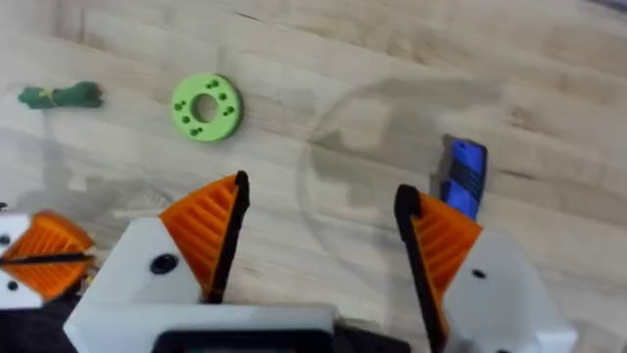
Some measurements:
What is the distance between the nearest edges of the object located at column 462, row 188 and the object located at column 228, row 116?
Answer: Approximately 26 cm
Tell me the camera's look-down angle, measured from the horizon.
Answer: Approximately 78°
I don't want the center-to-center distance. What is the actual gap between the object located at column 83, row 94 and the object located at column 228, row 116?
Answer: Approximately 10 cm
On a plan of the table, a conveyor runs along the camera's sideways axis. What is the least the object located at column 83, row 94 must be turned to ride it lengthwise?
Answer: Approximately 2°
